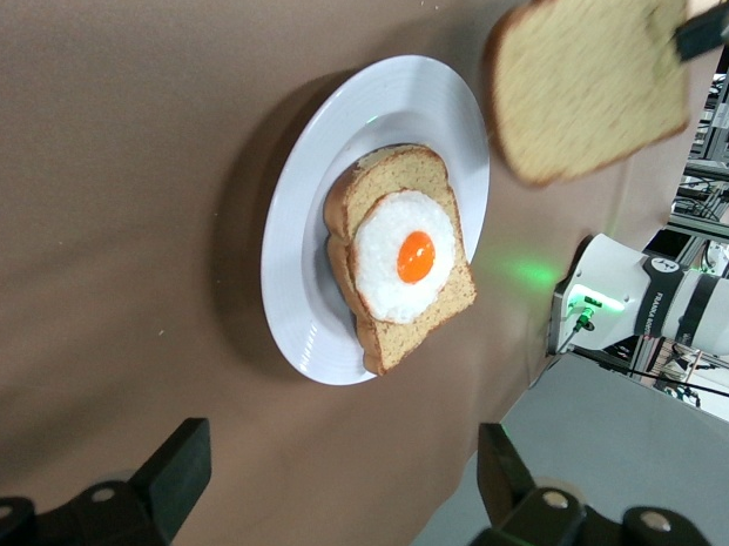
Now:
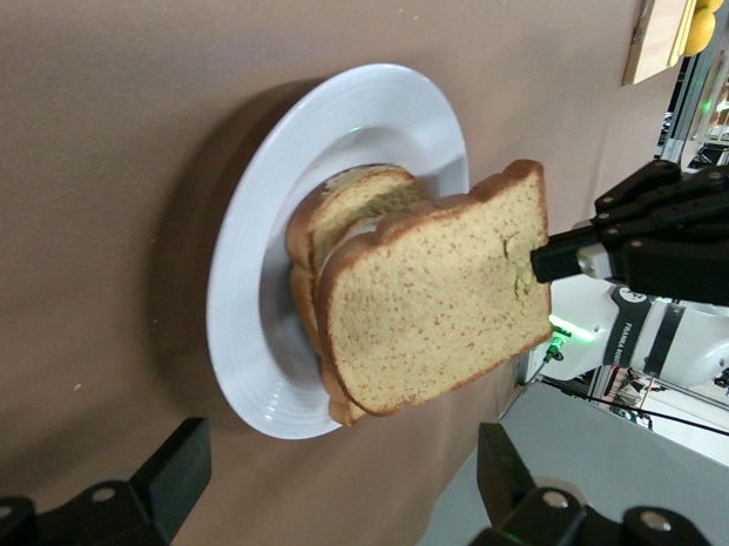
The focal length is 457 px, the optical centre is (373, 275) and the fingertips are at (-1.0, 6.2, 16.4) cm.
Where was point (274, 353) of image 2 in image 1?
[316, 309]
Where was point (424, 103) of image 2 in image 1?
[445, 89]
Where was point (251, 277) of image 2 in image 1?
[296, 245]
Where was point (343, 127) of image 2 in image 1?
[371, 113]
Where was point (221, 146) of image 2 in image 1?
[268, 134]
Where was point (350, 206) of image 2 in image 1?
[379, 182]
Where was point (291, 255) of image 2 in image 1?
[329, 226]
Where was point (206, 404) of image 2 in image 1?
[263, 352]
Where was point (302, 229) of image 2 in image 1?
[337, 203]
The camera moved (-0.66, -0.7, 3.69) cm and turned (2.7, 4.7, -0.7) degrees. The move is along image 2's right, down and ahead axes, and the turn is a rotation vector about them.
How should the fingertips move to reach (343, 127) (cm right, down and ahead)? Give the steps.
In image 1: (371, 113)
Lens distortion: small
Corrected for the turn = (371, 113) rotated by (-2.7, -4.7, 0.7) degrees = (336, 136)
Parallax in y = 136 − 127 = 9 px, too small to triangulate
Depth ≈ 21.8 cm
Right of the camera = (x − centre x) × depth / focal length = (343 − 373) × 21.8 / 457 = -1.4 cm
Down from the camera = (y − centre y) × depth / focal length = (127 − 275) × 21.8 / 457 = -7.1 cm
Offset = (right, down, depth) − fingertips = (-1.4, -7.1, 21.8) − (-1.0, 6.2, 16.4) = (-0.4, -13.3, 5.4) cm
Between the fingers? no
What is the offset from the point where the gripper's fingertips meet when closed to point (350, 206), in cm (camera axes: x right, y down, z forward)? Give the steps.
In image 1: (379, 182)
Lens distortion: small
Corrected for the turn = (379, 182) rotated by (-2.7, -4.7, 0.7) degrees = (343, 204)
Parallax in x = 343 − 350 = -7 px, too small to triangulate
Depth ≈ 25.3 cm
Right of the camera = (x − centre x) × depth / focal length = (350 − 373) × 25.3 / 457 = -1.3 cm
Down from the camera = (y − centre y) × depth / focal length = (206 − 275) × 25.3 / 457 = -3.8 cm
Offset = (right, down, depth) − fingertips = (-1.3, -3.8, 25.3) − (-1.0, 6.2, 16.4) = (-0.3, -10.0, 8.9) cm
Between the fingers? no
